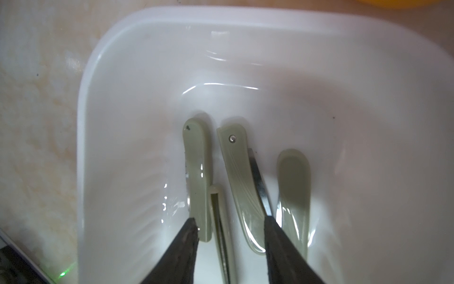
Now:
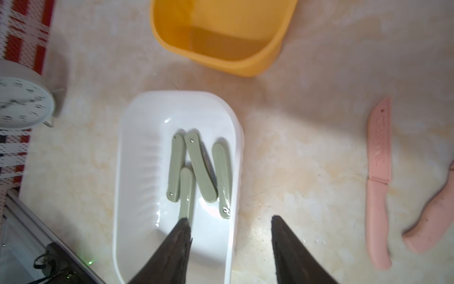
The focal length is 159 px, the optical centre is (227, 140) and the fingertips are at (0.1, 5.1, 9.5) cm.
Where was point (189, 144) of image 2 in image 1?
[225, 144]
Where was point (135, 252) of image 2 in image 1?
out of view
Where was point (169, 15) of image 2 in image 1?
out of view
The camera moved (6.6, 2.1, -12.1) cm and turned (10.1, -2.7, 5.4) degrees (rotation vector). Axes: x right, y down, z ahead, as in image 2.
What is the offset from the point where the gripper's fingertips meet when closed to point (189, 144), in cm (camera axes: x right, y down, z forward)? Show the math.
In image 1: (225, 144)
Lens distortion: small
With the camera's turn undone = (225, 144) rotated by (-10.1, 2.7, -5.4) degrees = (234, 172)
Parallax in x = 234 - 189 = 45 px
Pixels from centre = 234 - 227 = 7 px
Depth = (focal length * move right - pixels from centre * move ahead) / parallax = (159 * 6.6 - 7 * (-12.1)) / 45 = (1049.4 - (-84.7)) / 45 = 1134.1 / 45 = 25.2 cm
Right of the camera = (x - centre x) * depth / focal length = (189 - 227) * 25.2 / 159 = -6.0 cm
Down from the camera = (y - centre y) * depth / focal length = (144 - 140) * 25.2 / 159 = 0.6 cm
From the fingertips = (right, down, depth) - fingertips = (-6.0, 0.6, 25.2) - (0.1, 5.1, 9.5) = (-6.1, -4.5, 15.7) cm
If I closed now, would that point be between the fingertips? no
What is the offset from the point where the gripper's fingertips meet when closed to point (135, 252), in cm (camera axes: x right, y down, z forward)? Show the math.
In image 1: out of view, so can't triangulate
Estimated depth ~ 23.3 cm
Right of the camera ~ -13.5 cm
Down from the camera ~ 15.3 cm
From the fingertips = (right, down, depth) - fingertips = (-13.5, 15.3, 23.3) - (0.1, 5.1, 9.5) = (-13.6, 10.2, 13.8) cm
If I closed now, would that point be between the fingertips? no
